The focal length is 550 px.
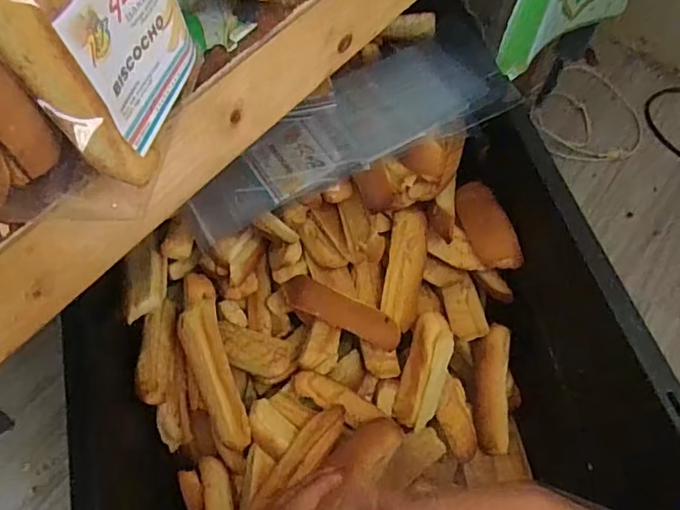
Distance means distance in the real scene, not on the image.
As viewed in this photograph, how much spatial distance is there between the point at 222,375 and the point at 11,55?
0.428 metres

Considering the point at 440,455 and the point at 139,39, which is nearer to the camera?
the point at 139,39

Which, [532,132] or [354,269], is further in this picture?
[354,269]

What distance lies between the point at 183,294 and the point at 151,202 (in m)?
0.326

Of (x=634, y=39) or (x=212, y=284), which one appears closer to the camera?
(x=212, y=284)

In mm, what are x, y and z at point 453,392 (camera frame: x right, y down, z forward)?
(130, 156, 623)

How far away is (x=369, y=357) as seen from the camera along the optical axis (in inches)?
24.68

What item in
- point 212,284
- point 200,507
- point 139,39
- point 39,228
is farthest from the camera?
point 212,284

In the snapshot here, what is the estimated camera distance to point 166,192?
30.5 centimetres

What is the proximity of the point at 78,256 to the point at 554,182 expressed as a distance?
43.3cm

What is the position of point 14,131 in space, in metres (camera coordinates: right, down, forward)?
(-0.119, -0.045, 0.200)

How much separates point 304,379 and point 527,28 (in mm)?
492

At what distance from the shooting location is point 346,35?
35.5 centimetres

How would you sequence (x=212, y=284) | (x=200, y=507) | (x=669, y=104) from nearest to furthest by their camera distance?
(x=200, y=507) → (x=212, y=284) → (x=669, y=104)

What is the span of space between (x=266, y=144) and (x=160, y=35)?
12.48 inches

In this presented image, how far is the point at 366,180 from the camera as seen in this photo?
1.831 ft

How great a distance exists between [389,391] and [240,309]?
0.198m

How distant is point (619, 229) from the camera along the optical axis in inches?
36.46

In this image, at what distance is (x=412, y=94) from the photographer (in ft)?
1.896

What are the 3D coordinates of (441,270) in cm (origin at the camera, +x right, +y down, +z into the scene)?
(11.7, 1.8, 62.6)

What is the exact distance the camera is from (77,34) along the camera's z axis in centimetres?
18.0

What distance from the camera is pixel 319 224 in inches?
24.21

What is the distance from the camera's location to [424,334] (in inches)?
24.05
